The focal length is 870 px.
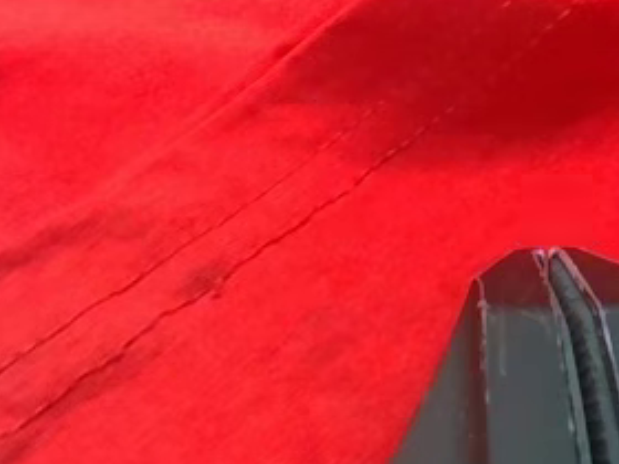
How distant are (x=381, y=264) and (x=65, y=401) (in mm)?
37

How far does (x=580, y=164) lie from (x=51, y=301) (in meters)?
0.064

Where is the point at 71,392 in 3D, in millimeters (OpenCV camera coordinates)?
(-25, 17, 98)

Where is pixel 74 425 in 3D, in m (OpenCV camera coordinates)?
(-0.024, 0.020, 0.096)

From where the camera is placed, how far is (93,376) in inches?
3.87

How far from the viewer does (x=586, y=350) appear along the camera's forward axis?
68 mm

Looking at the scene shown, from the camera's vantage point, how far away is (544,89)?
0.102 meters

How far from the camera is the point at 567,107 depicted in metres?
0.102

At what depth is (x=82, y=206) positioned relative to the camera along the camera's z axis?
4.31 inches

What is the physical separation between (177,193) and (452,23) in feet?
0.129

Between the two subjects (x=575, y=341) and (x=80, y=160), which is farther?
(x=80, y=160)

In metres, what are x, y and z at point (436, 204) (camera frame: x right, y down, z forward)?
(0.015, -0.003, 0.104)

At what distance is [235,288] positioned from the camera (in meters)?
0.102

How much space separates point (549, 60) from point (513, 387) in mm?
50

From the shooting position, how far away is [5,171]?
116 millimetres

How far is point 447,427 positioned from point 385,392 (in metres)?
0.026

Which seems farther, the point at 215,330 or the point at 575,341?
the point at 215,330

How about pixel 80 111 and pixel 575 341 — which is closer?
pixel 575 341

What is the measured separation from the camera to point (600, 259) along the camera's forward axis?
0.081 metres

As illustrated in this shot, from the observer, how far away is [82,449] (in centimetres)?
9.4
